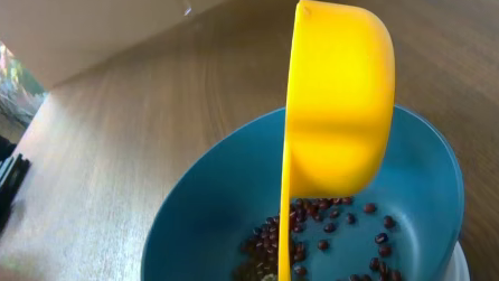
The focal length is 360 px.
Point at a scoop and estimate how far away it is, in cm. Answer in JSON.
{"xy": [340, 90], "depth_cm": 9.6}
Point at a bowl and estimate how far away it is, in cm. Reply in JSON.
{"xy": [220, 202], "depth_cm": 25.3}
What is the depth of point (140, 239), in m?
0.369
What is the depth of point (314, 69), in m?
0.095
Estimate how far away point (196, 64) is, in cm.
65.3
